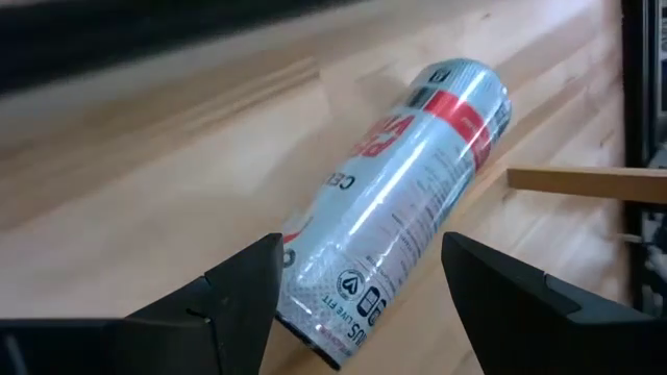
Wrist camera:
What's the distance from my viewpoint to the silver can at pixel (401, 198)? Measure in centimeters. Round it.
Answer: The silver can at pixel (401, 198) lies at roughly 13cm from the camera.
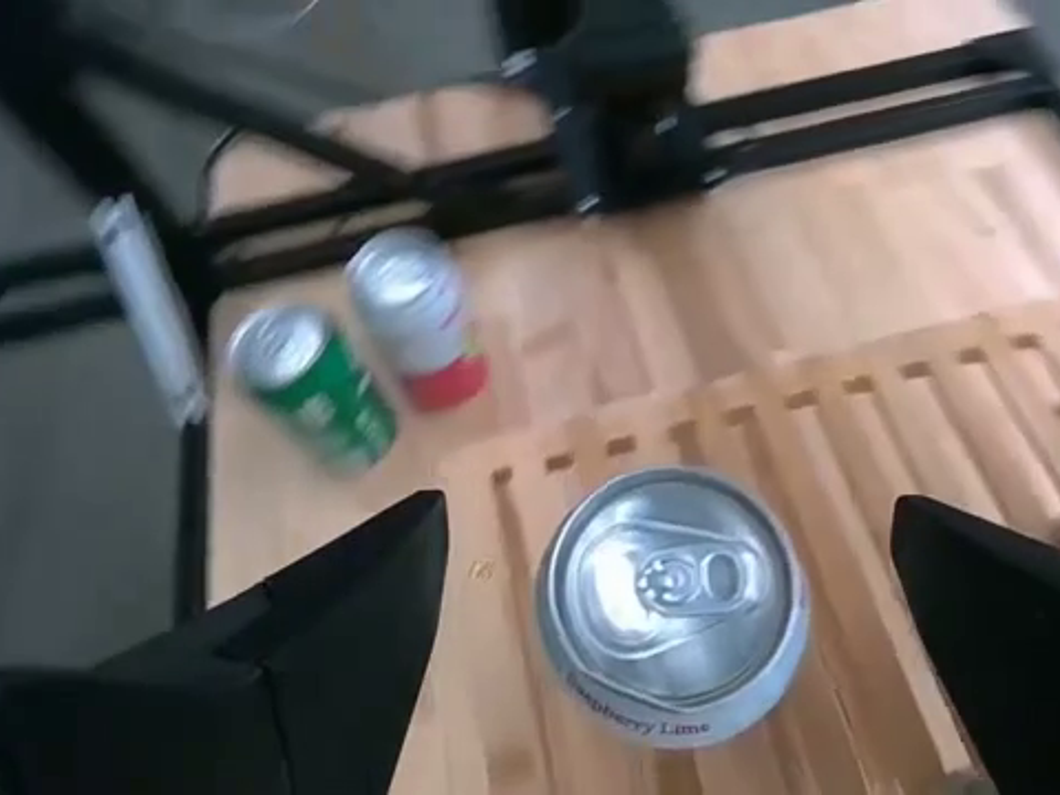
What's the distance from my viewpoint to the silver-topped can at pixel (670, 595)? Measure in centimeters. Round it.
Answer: The silver-topped can at pixel (670, 595) lies at roughly 16cm from the camera.
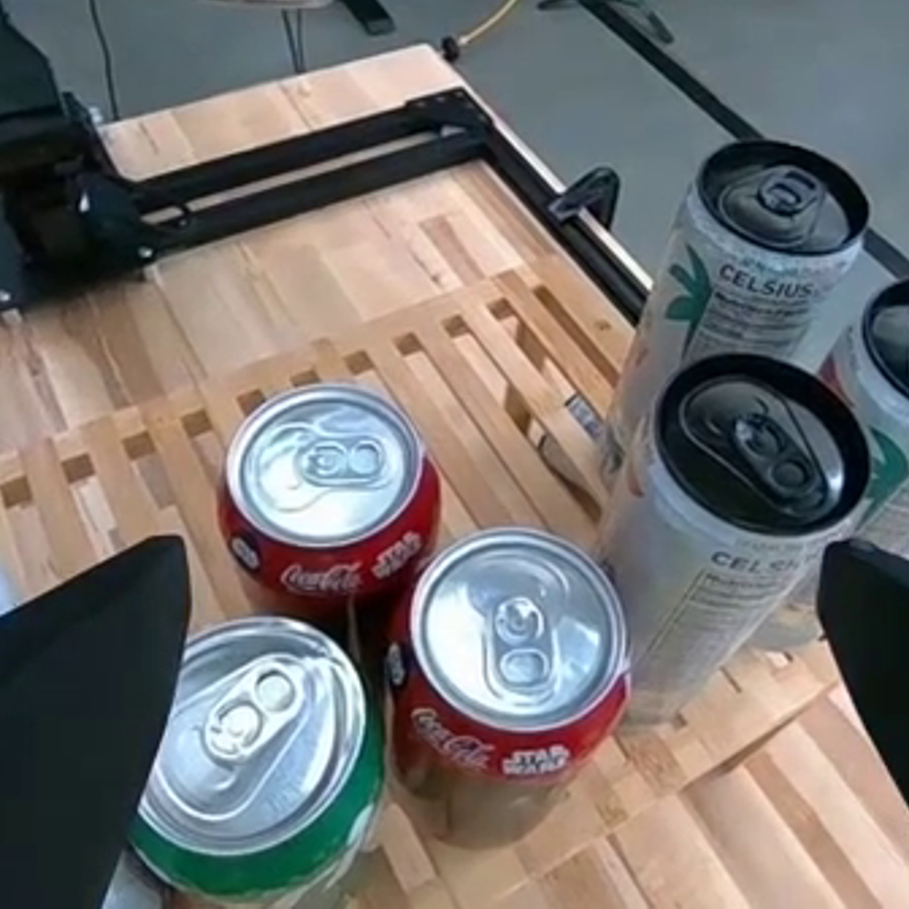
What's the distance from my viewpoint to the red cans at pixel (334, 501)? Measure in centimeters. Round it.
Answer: The red cans at pixel (334, 501) lies at roughly 24cm from the camera.
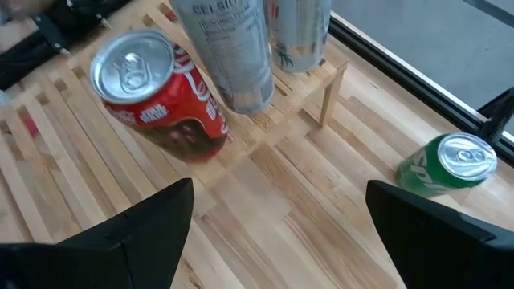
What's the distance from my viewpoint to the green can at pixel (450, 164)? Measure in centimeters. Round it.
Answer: The green can at pixel (450, 164) lies at roughly 28cm from the camera.
